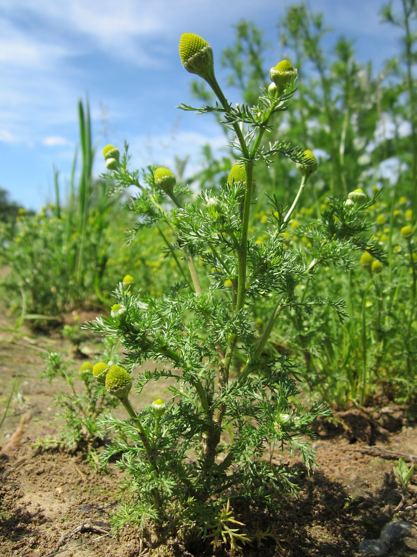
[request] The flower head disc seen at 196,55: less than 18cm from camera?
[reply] Yes.
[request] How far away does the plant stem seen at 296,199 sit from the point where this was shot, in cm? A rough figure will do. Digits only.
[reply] 15
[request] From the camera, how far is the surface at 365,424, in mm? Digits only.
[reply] 197
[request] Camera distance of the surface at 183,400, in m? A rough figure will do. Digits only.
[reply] 0.14
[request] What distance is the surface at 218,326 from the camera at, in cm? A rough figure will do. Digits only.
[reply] 14
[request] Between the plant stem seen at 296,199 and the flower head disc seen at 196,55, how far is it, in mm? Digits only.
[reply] 45
